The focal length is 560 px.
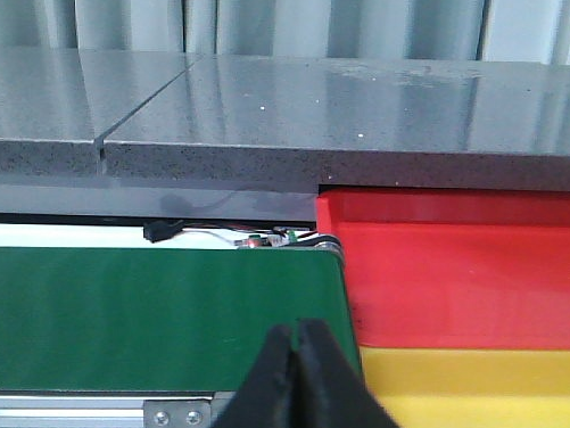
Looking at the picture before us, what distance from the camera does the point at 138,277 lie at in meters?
0.374

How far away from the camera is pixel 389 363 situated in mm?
372

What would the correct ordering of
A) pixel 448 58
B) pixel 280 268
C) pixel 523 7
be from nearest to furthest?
1. pixel 280 268
2. pixel 523 7
3. pixel 448 58

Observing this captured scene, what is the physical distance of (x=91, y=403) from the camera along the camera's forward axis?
0.279m

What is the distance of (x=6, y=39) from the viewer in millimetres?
1168

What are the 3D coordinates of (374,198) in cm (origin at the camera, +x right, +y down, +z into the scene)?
(9.4, -1.6, 58.4)

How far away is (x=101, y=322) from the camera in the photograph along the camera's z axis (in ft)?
1.078

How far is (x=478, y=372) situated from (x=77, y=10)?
1.051m

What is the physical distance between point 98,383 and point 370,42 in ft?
3.397

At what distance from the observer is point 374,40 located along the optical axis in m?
1.171

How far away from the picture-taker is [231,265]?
1.281 ft

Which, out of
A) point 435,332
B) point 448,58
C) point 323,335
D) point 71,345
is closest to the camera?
point 323,335

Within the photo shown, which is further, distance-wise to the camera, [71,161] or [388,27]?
[388,27]

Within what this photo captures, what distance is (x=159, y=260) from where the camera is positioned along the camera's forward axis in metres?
0.395

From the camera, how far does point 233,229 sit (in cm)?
60.4

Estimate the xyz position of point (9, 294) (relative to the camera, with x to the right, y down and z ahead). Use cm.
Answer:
(-17.2, 5.0, 35.4)

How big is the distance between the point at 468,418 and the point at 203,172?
1.119 ft

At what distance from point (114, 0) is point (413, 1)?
0.599m

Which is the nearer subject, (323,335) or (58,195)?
(323,335)

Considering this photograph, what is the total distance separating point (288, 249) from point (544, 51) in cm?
93.8

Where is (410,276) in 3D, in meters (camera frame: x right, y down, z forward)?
(0.114, 0.056, 0.508)

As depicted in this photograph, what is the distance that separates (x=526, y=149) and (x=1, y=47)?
38.75 inches

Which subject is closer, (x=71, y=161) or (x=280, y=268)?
(x=280, y=268)
